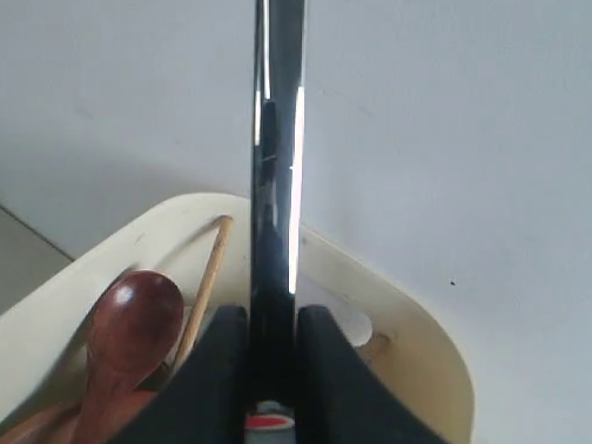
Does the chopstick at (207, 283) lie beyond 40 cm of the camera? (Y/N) N
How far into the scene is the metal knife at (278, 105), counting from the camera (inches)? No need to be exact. About 4 in
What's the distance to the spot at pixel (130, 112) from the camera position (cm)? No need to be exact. About 34 cm
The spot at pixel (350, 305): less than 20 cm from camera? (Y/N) N
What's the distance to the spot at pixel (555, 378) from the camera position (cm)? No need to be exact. About 29 cm
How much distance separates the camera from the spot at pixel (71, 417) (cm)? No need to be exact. About 26 cm
